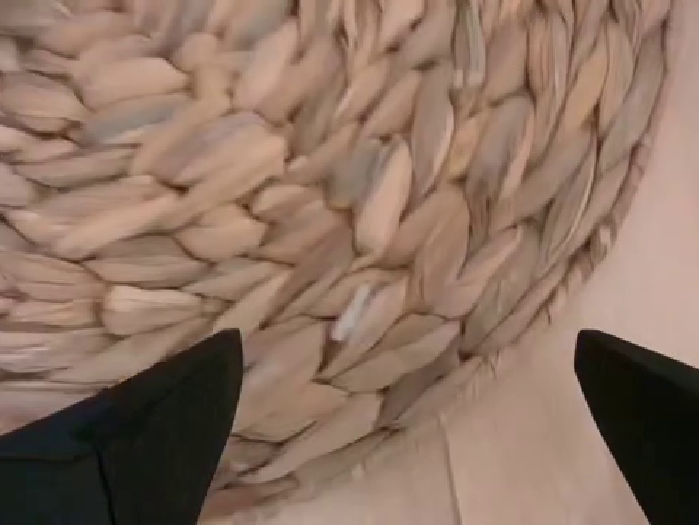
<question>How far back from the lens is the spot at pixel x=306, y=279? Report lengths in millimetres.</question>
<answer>132</answer>
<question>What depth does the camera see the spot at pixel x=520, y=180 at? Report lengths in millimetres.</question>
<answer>135</answer>
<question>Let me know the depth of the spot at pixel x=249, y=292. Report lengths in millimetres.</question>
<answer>132</answer>
